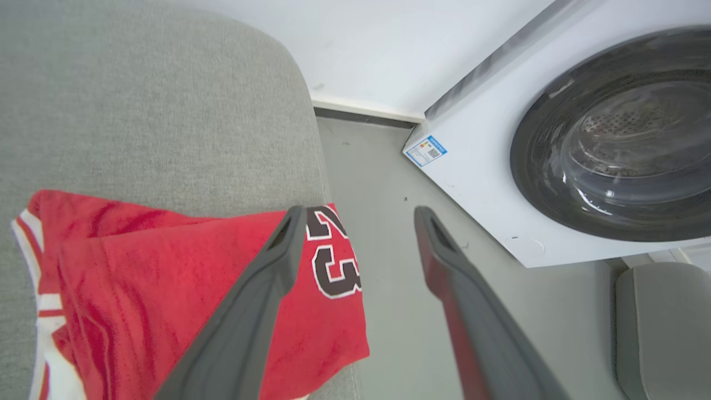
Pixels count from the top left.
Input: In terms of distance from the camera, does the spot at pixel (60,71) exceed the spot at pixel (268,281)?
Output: Yes.
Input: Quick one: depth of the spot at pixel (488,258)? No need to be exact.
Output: Approximately 889 mm.
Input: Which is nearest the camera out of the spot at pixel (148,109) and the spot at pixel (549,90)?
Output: The spot at pixel (148,109).
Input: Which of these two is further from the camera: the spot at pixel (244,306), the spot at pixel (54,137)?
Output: The spot at pixel (54,137).
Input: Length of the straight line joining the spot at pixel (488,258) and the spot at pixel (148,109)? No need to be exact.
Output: Approximately 954 mm.
